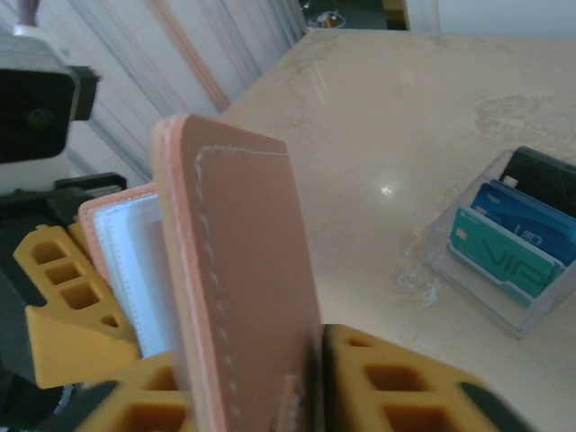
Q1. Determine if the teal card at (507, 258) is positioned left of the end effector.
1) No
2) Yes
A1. 1) No

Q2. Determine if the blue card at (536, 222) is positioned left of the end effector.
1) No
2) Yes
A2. 1) No

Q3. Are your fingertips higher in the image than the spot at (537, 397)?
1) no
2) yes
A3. 2) yes

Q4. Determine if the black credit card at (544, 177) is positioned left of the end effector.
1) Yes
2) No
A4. 2) No

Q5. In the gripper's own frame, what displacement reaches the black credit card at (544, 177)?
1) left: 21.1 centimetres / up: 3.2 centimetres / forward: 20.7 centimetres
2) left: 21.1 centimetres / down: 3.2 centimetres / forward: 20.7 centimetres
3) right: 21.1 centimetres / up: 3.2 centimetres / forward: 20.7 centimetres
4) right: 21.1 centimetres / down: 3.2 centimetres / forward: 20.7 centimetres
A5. 4) right: 21.1 centimetres / down: 3.2 centimetres / forward: 20.7 centimetres

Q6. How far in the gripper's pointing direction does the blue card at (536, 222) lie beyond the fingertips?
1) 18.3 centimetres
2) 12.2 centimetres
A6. 1) 18.3 centimetres

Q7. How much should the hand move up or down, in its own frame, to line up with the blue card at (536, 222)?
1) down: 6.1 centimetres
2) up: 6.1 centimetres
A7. 1) down: 6.1 centimetres

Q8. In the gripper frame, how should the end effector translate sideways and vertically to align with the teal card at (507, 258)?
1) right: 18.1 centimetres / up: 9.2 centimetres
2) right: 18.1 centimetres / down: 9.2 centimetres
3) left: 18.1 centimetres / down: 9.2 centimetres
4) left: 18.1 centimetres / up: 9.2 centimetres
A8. 2) right: 18.1 centimetres / down: 9.2 centimetres

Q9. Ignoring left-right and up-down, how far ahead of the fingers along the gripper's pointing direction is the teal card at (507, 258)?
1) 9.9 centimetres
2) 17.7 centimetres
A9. 2) 17.7 centimetres

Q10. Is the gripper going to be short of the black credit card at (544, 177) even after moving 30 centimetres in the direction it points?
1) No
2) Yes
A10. 1) No

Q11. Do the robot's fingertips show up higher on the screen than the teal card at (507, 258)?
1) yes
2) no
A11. 2) no

